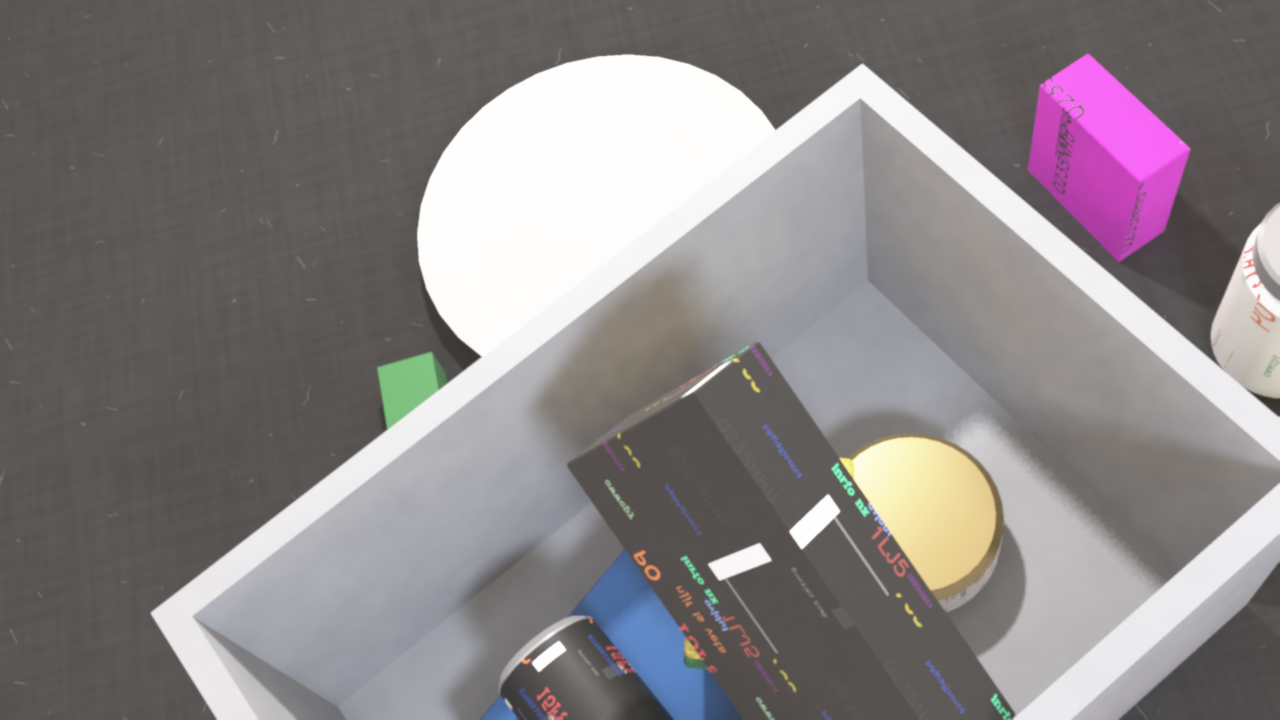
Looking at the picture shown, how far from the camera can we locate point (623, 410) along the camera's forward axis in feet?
2.283

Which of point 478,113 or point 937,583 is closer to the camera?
point 937,583

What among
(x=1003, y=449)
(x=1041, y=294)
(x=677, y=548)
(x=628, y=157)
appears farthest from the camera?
(x=628, y=157)

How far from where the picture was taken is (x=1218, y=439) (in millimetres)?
560

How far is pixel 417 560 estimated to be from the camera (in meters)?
0.667

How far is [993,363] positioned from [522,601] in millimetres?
263

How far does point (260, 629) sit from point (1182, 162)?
1.591 ft

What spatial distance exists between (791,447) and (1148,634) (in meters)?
0.144

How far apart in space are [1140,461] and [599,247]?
12.62 inches

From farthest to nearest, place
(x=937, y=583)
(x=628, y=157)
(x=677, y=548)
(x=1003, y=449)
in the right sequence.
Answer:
(x=628, y=157) > (x=1003, y=449) > (x=937, y=583) > (x=677, y=548)

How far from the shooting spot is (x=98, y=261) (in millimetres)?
871

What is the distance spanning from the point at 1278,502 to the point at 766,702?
20.2 cm

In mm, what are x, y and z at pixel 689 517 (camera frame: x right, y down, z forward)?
(18, 58, 527)

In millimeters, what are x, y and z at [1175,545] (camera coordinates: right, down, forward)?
(247, 86, 665)

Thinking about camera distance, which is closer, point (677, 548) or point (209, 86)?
point (677, 548)

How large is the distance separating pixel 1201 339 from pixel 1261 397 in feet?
0.135

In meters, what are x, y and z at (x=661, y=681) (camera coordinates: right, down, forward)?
(0.010, 0.147, 0.659)

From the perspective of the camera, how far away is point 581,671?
0.616 meters

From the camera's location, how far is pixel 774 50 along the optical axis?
2.813 feet

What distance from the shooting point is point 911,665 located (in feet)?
1.654

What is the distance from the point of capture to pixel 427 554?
669 millimetres

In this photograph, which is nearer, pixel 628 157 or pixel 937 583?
pixel 937 583

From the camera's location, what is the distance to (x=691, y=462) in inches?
20.13
